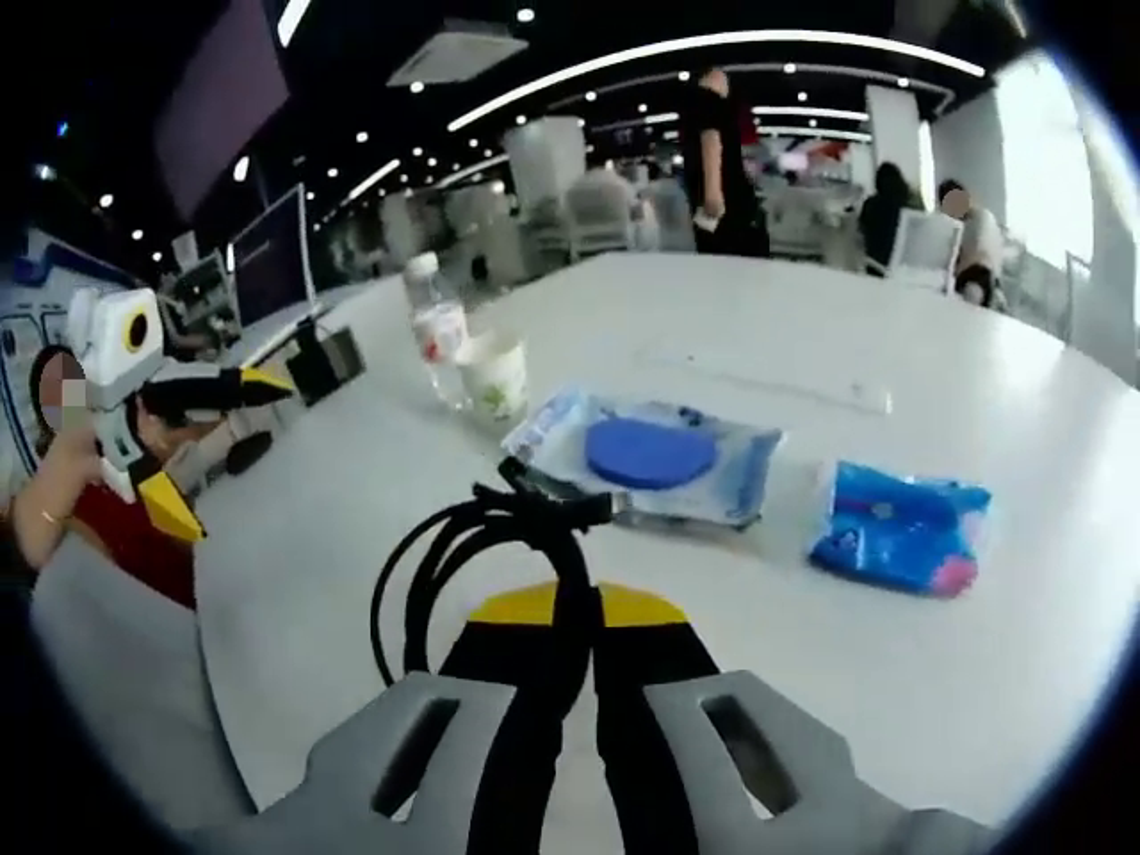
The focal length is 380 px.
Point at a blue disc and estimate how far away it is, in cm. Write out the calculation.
Position in the image: (638, 455)
Endpoints: (586, 445), (712, 468)
Apparent size = √((712 - 586)² + (468 - 445)²) = 128 px
Actual size ≈ 10.0 cm
Depth = focal length × actual size / apparent size = 380 × 10.0 / 128 = 29.7 cm
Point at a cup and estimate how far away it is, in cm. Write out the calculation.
Position in the image: (485, 382)
Endpoints: (461, 379), (525, 375)
Apparent size = √((525 - 461)² + (379 - 375)²) = 64 px
Actual size ≈ 5.9 cm
Depth = focal length × actual size / apparent size = 380 × 5.9 / 64 = 35.0 cm
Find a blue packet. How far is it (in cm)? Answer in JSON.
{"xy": [877, 517], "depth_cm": 17.5}
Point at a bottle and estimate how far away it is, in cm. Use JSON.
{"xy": [437, 307], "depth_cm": 35.7}
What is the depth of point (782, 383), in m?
0.347
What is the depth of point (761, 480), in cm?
21.9
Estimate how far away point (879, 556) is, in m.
0.158
